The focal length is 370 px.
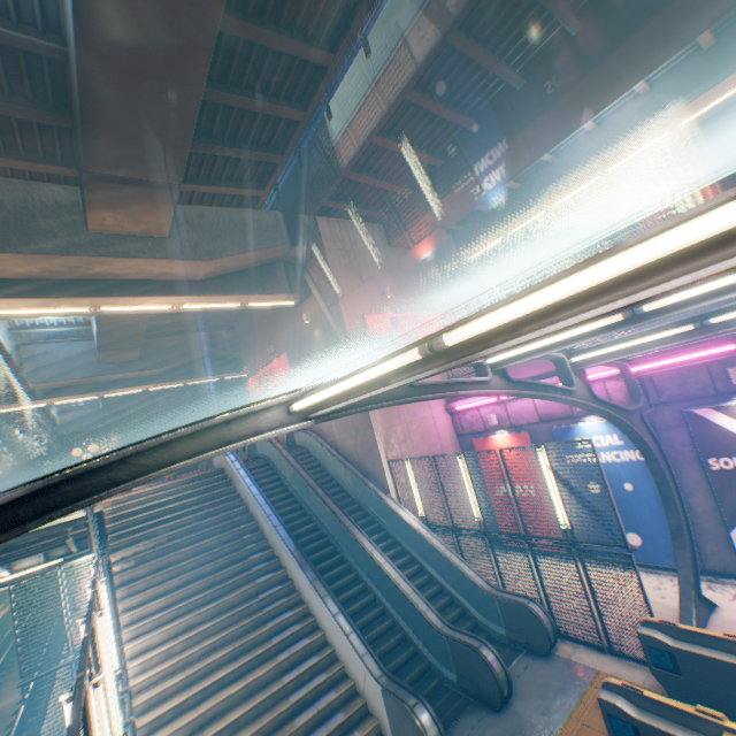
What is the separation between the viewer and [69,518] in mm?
12102

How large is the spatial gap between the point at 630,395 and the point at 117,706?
12411 mm

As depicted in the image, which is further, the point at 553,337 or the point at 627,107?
the point at 627,107

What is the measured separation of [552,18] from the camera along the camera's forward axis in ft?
32.1

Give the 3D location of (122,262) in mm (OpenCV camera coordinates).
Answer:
(-7454, -3194, 11172)

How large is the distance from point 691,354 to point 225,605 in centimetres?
1321

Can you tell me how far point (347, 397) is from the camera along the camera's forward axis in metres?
3.65

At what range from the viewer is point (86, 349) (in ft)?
70.6

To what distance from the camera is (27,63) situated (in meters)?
7.58

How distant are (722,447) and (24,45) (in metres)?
17.7

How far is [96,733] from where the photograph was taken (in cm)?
353

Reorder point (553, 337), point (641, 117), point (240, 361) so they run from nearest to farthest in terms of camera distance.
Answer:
point (553, 337) → point (641, 117) → point (240, 361)

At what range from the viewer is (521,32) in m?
10.1

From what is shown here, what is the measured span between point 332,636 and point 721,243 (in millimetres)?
10463

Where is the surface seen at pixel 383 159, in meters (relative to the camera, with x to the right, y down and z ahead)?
(0.58, -7.79, 13.74)

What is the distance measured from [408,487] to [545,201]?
46.0 ft

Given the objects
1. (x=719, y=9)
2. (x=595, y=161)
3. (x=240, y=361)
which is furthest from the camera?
(x=240, y=361)

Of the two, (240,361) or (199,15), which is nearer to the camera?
(199,15)

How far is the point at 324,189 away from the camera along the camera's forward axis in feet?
47.4

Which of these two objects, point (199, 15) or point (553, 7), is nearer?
point (199, 15)

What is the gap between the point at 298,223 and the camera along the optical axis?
15.0 metres

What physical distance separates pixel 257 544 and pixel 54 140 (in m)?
12.4

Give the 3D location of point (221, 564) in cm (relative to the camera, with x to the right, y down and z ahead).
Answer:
(-430, 575, 1079)
